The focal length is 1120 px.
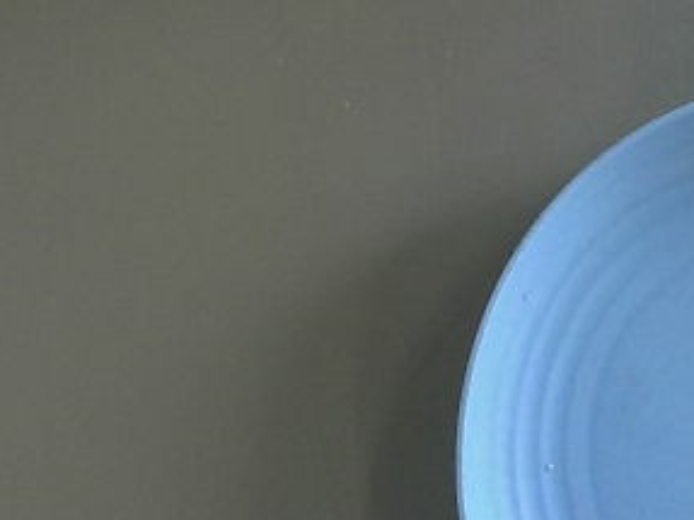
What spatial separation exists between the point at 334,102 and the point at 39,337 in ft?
0.369

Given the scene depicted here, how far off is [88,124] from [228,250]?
0.057 m

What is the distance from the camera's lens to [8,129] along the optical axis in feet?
1.121

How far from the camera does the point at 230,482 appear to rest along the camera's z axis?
1.122 ft

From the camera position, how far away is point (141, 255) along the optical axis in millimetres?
343

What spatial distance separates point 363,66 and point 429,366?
0.314ft

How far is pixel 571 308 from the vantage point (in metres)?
0.344

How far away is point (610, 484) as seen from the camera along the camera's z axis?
349 millimetres

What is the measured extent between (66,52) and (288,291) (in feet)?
0.327

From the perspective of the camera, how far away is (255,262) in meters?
0.346

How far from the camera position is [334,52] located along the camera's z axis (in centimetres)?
35.0

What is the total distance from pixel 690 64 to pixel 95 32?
0.191 m

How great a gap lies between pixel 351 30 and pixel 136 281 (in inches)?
4.02

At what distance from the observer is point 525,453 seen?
0.341m

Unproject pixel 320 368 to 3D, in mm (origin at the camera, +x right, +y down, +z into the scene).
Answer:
(-8, 33, 346)

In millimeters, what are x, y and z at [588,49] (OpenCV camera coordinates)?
(78, -68, 358)

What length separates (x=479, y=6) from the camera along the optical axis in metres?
0.355

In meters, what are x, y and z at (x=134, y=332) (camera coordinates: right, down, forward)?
(-0.063, 0.021, 0.342)
